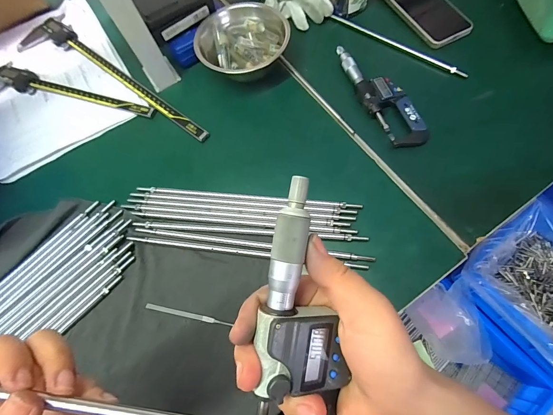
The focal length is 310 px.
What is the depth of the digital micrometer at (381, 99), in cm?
42.7
